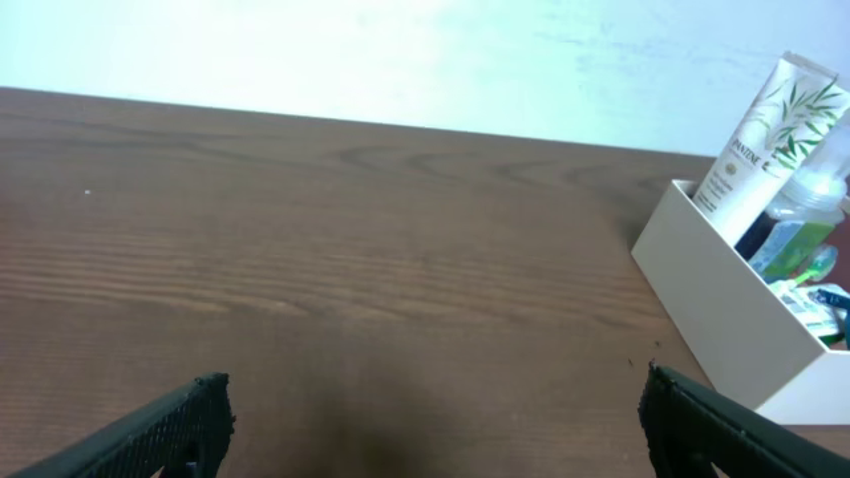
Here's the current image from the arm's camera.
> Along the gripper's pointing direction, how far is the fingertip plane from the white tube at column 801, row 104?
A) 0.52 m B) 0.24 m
B
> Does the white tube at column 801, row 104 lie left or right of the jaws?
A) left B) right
B
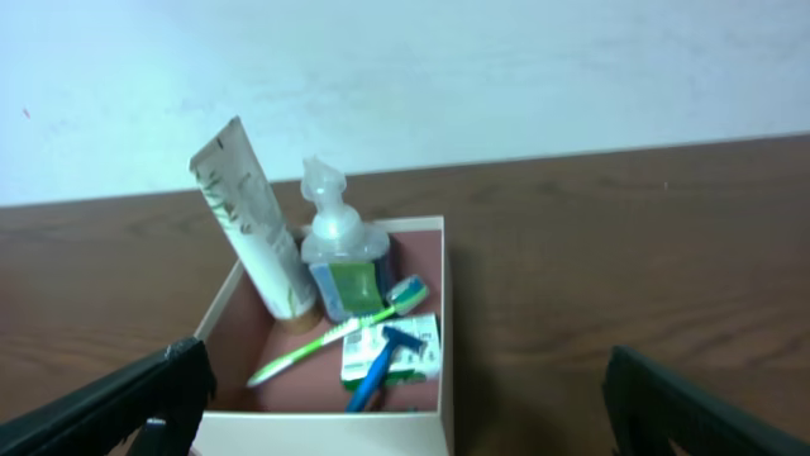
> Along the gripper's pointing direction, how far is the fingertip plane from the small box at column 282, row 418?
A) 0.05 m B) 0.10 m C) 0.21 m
B
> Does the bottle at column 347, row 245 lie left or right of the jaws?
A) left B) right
A
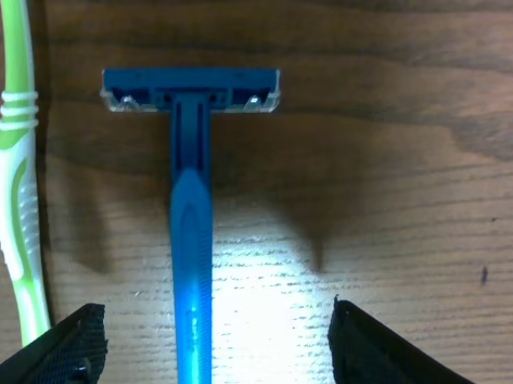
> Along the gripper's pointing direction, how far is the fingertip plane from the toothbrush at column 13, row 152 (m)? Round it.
0.01 m
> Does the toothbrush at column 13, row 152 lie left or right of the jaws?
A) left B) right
A
